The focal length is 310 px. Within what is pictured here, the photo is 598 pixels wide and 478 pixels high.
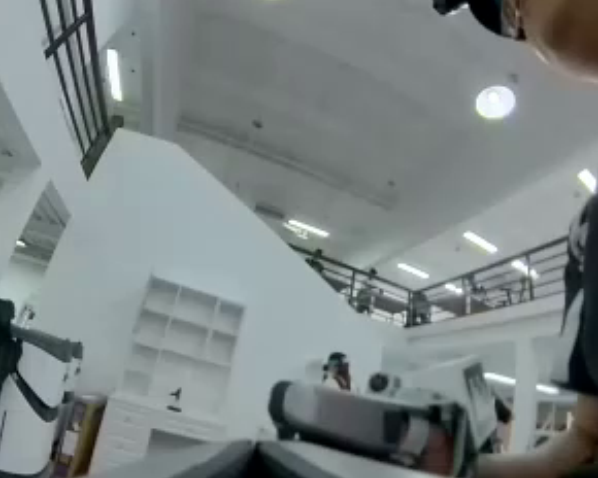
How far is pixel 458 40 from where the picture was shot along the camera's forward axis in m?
3.89

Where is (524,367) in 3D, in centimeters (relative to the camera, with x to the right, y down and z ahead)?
(292.5, 151.8, 337.5)

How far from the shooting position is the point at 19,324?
4.429 ft

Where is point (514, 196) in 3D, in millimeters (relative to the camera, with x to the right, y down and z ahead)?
(4233, -912, 5681)

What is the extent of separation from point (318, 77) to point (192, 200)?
3163mm

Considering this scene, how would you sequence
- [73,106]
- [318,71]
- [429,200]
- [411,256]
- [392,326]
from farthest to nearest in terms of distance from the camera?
1. [411,256]
2. [429,200]
3. [392,326]
4. [318,71]
5. [73,106]

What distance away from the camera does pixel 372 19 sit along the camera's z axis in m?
3.97

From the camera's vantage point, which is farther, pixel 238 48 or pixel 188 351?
pixel 238 48

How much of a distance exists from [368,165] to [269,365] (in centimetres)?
485.0

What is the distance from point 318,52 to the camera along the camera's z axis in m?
4.61

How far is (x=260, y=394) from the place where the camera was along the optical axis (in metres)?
2.85

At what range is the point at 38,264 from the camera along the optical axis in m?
4.34

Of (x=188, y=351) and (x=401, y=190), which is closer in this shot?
(x=188, y=351)

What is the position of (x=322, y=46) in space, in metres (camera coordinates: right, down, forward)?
(0.426, -2.956, 4.501)

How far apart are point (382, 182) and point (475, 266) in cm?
381.3

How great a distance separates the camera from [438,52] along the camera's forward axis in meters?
4.15

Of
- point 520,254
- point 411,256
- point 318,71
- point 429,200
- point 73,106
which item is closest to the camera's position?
point 73,106

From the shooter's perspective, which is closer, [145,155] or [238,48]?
[145,155]

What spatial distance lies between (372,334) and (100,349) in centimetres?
308.1

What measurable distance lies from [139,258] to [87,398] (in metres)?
1.53

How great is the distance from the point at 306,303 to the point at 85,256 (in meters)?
2.47

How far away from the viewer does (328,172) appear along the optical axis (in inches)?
273.88

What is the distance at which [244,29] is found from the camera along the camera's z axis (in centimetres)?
441.0
